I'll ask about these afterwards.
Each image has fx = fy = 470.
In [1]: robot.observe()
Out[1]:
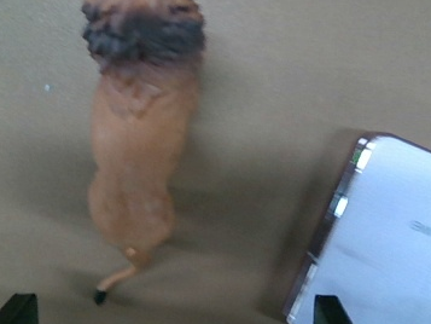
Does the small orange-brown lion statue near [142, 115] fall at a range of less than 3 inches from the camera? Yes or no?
No.
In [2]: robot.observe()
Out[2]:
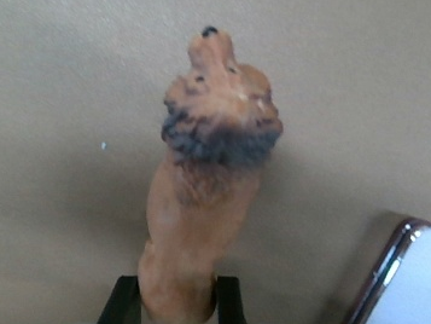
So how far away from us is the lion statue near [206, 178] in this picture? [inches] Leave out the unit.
4.8
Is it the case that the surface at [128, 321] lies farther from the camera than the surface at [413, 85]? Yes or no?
No.
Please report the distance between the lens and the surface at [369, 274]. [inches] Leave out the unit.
7.9
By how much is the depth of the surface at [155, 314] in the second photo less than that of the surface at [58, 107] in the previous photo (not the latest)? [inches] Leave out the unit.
1.2
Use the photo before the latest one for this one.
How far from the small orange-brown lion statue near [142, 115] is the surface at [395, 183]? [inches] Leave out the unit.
4.2
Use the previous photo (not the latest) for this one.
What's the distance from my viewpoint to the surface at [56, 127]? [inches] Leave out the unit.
7.2
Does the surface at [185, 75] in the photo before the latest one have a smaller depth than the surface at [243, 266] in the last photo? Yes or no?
Yes.
